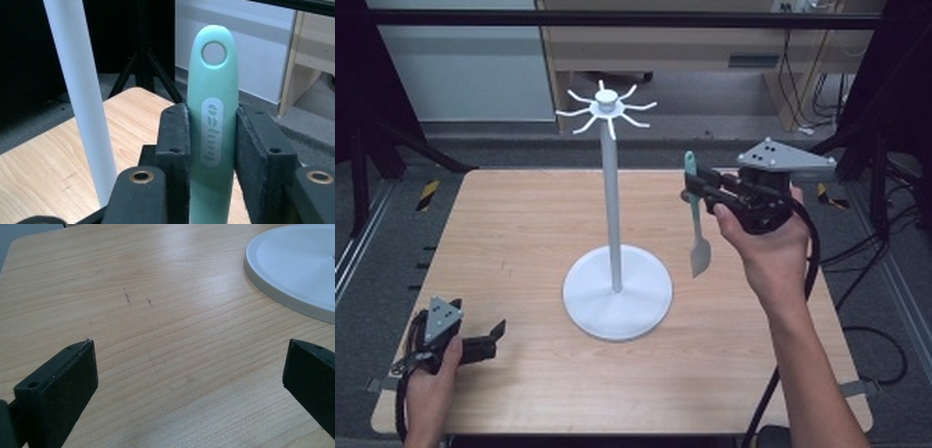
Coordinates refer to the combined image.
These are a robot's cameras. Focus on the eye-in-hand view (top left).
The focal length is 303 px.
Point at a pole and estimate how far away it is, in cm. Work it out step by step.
Pixel: (74, 74)
Edges: (62, 75), (95, 66)
Apparent span = sqrt((95 - 62)**2 + (75 - 66)**2) = 34 px
Physical span ~ 1.9 cm
Depth = focal length * physical span / apparent span = 303 * 1.9 / 34 = 16.9 cm
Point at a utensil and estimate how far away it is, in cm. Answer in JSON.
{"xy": [212, 145], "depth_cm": 10.5}
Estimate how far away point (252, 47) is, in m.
1.557
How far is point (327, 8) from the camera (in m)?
0.958
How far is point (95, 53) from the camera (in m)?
1.756
